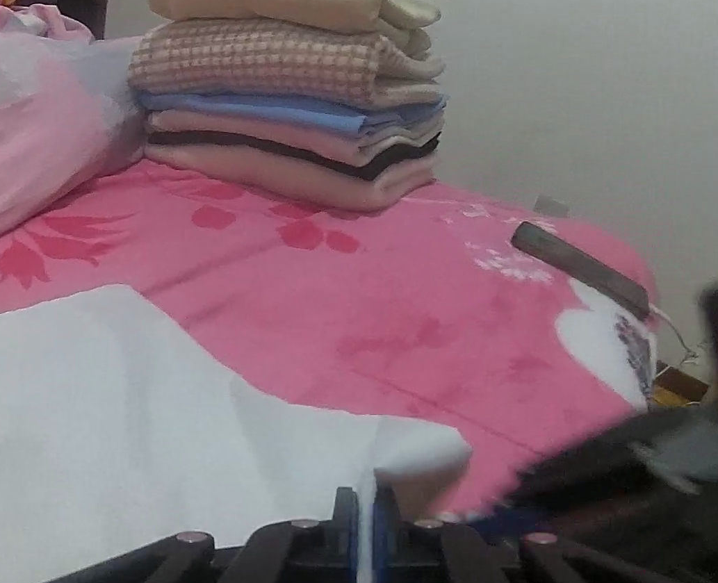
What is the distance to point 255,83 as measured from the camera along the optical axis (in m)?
0.456

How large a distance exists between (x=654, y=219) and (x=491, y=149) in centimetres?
45.5

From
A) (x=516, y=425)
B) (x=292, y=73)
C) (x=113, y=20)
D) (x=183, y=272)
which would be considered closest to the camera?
(x=516, y=425)

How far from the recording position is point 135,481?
0.570 feet

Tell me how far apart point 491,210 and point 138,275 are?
400 mm

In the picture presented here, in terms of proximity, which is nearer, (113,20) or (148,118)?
(148,118)

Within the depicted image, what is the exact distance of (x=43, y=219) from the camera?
39.6cm

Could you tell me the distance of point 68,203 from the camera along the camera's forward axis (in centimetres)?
42.8

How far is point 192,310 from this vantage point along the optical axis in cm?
31.8

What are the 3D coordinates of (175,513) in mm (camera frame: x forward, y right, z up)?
(164, -66, -77)

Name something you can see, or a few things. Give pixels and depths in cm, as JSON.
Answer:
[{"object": "white garment", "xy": [31, 404], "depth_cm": 19.0}, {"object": "pink bed sheet", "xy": [357, 291], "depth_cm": 37.2}]

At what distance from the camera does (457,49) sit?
120.9 centimetres

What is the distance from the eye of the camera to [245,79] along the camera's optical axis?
17.97 inches

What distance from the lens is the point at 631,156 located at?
113.0 cm

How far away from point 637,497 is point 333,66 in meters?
0.386

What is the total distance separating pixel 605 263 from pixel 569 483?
41.5 cm

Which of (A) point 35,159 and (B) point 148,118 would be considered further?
(B) point 148,118

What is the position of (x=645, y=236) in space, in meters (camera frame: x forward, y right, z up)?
(1.190, 0.731, 0.167)
